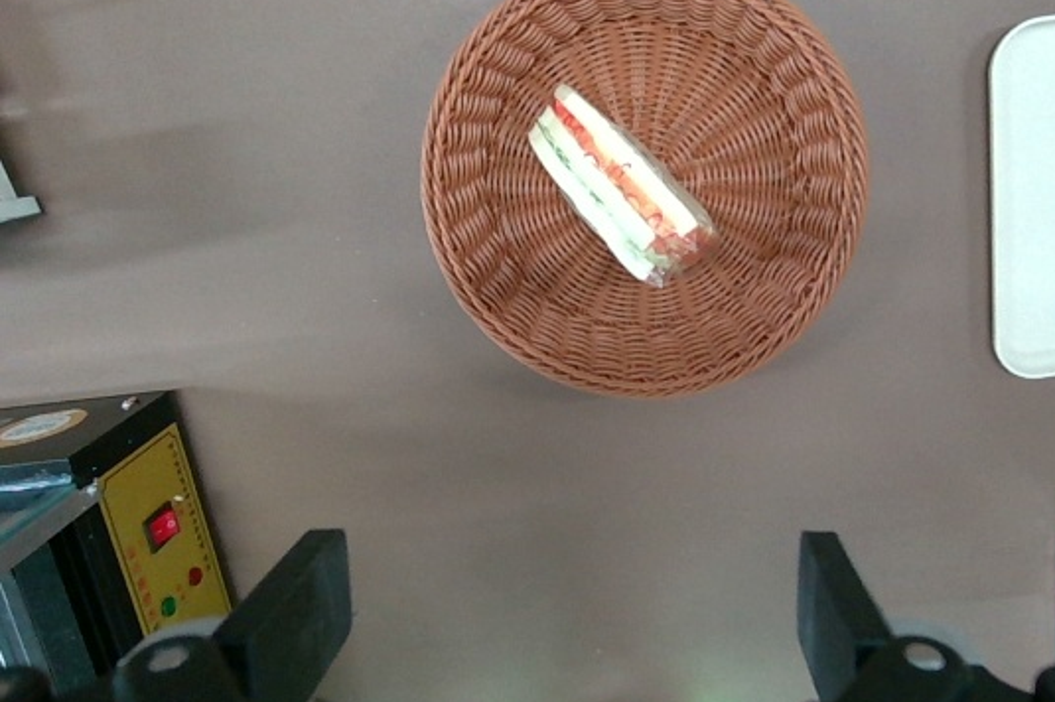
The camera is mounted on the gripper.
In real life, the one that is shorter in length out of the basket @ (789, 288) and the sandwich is the sandwich.
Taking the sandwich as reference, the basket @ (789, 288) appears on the right side in the photo.
